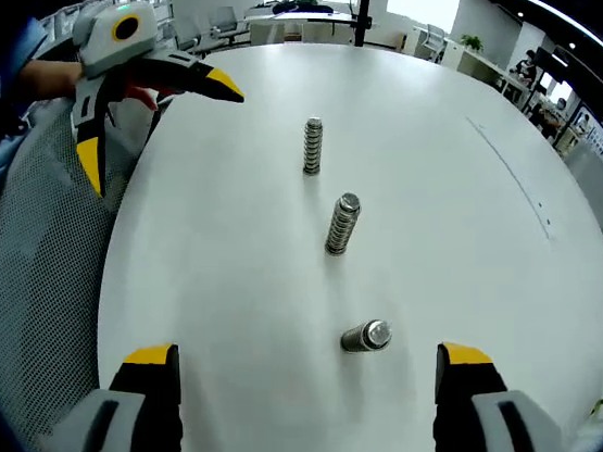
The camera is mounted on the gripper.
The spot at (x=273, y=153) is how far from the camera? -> 23.8cm
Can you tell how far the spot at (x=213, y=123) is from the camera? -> 27.8cm
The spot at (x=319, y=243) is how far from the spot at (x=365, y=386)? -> 11.3cm
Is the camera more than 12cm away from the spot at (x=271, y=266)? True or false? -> true
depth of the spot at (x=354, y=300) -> 15.5cm
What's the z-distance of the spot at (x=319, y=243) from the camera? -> 18.0cm
